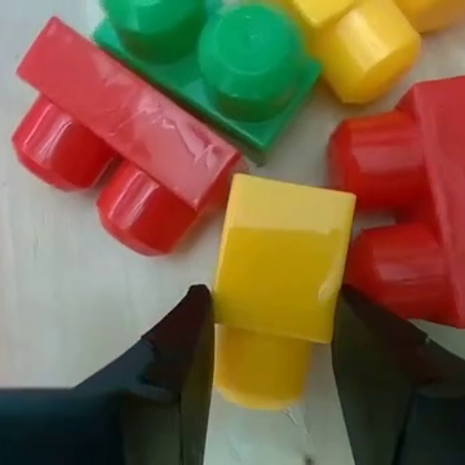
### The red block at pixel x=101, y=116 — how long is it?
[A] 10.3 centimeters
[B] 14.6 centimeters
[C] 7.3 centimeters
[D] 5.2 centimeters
D

